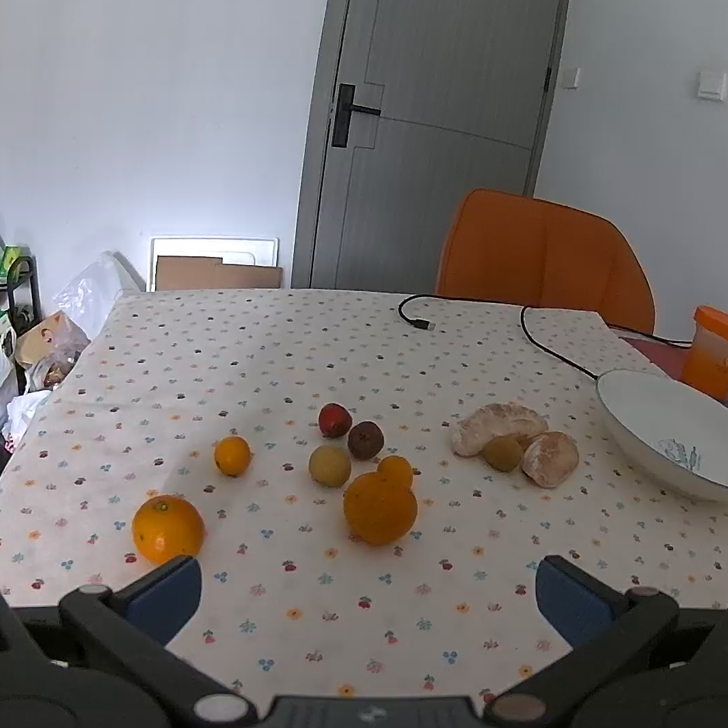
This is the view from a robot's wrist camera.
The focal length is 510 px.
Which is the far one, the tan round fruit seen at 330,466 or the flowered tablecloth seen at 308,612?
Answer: The tan round fruit.
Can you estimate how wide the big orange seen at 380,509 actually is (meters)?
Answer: 0.042 m.
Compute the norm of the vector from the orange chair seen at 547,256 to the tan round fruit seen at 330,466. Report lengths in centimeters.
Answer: 78.5 cm.
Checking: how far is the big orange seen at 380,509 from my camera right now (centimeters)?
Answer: 28.0 cm.
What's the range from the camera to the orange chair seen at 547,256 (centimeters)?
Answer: 90.8 cm.
